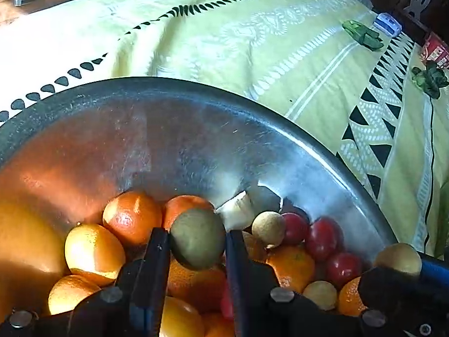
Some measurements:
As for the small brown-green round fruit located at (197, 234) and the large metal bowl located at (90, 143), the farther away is the large metal bowl.
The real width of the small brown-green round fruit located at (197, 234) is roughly 2.0cm.
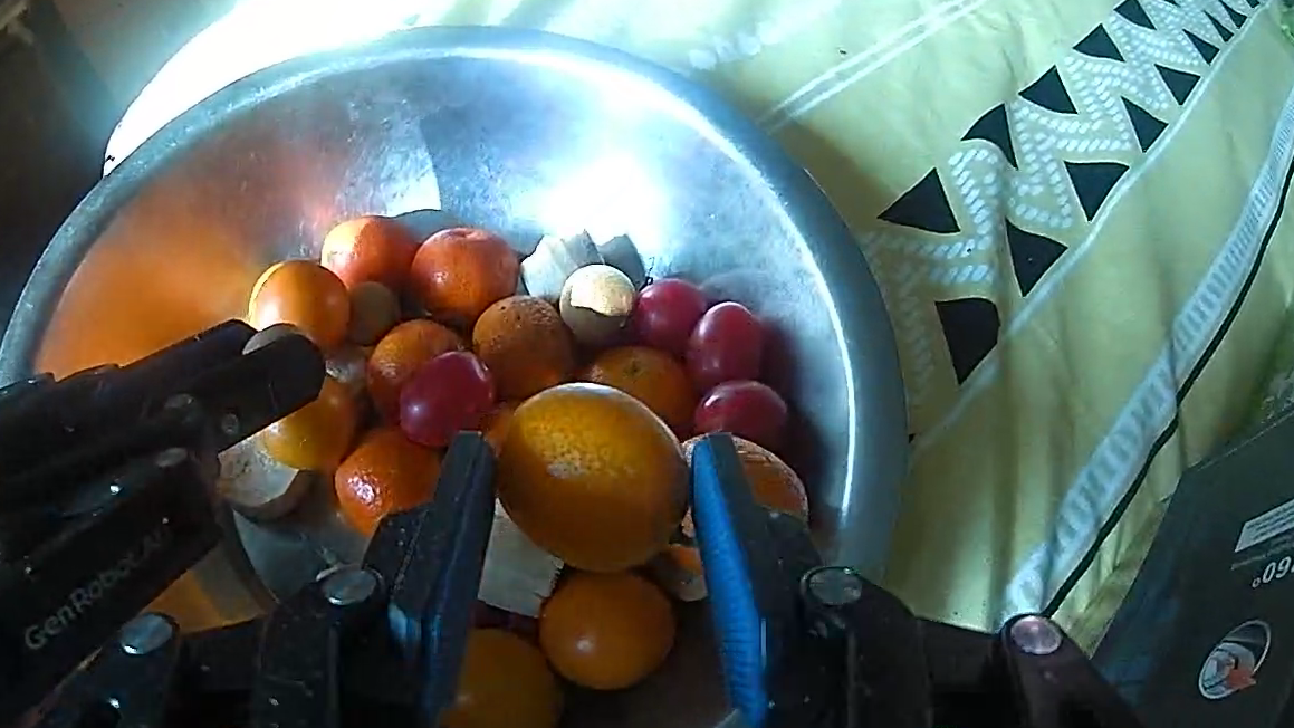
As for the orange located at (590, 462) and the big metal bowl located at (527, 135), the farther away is the big metal bowl.
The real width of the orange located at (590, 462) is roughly 3.3cm.
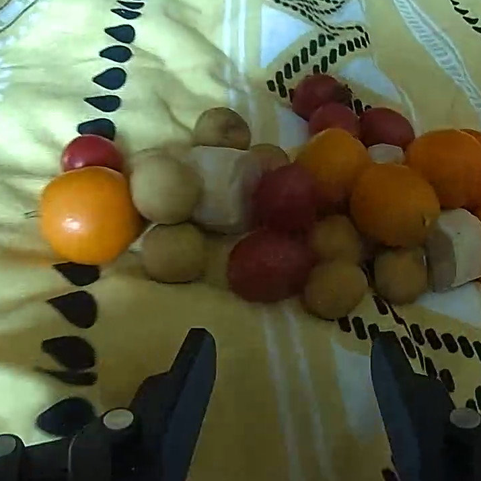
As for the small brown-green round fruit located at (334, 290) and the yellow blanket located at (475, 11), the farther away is the yellow blanket.
